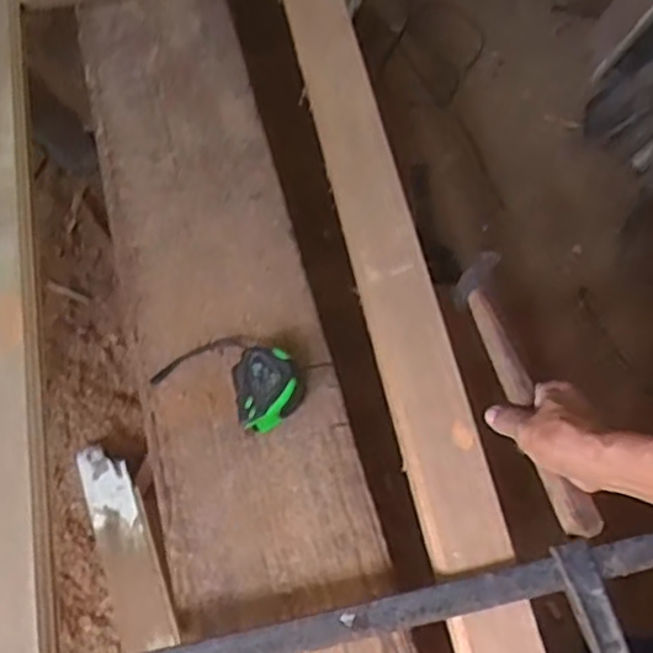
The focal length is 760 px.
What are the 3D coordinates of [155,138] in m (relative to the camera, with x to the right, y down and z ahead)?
(-0.199, -0.216, 0.940)

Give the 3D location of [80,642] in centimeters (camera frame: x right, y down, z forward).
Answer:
(-37.4, 48.4, 112.8)

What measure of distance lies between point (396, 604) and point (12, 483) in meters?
0.370

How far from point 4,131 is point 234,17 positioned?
0.311m

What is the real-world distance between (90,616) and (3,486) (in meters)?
0.549

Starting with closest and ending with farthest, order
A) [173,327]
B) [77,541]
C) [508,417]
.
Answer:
[508,417]
[173,327]
[77,541]

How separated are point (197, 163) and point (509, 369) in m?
0.442

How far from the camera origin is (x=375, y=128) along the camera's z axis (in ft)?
2.871

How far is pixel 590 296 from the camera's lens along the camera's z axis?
68.92 inches

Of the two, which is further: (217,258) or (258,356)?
(217,258)

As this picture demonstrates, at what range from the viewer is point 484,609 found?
615mm

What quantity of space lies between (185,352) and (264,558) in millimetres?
242

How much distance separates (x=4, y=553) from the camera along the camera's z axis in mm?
673

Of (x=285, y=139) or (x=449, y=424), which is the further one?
(x=285, y=139)

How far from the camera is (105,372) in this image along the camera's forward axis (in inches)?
52.87

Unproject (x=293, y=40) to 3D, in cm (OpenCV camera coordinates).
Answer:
(-3.6, -33.1, 94.6)

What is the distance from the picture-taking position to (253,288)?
2.736 feet

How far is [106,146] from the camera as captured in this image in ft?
3.125

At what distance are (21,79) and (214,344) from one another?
42.3cm

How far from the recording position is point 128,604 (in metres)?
1.173

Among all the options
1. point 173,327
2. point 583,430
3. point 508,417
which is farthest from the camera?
point 173,327

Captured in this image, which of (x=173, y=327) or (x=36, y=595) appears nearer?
(x=36, y=595)

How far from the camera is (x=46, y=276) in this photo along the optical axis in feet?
4.556
